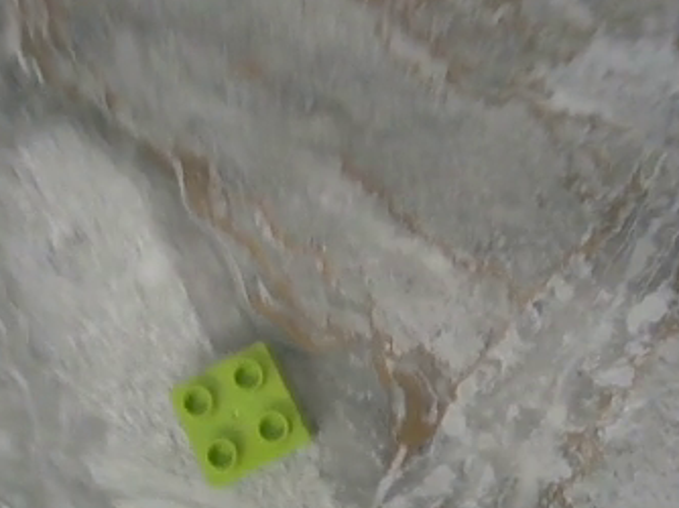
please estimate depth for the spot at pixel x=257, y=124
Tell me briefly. Somewhere near 10.4 inches.
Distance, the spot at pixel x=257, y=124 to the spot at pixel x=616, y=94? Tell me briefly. I get 4.6 inches.
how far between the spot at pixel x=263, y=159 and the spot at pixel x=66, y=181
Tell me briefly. Roughly 2.7 inches in a straight line.
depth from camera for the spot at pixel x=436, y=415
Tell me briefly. 9.4 inches.
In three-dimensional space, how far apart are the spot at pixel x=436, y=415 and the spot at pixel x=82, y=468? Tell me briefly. Roughly 4.4 inches in a straight line.
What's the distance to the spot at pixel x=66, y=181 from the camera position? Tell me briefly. I'd say 10.4 inches.
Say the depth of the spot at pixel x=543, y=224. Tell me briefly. Roughly 9.8 inches.
